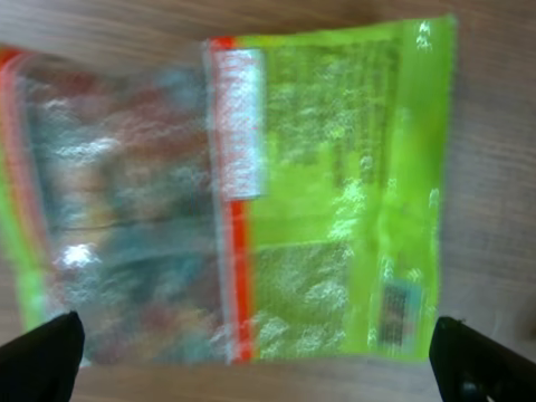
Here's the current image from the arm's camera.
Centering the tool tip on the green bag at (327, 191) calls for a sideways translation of 2.9 cm right.
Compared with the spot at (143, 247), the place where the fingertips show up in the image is lower.
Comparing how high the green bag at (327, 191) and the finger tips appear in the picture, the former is higher.
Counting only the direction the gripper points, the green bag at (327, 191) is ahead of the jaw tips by 6.7 cm.
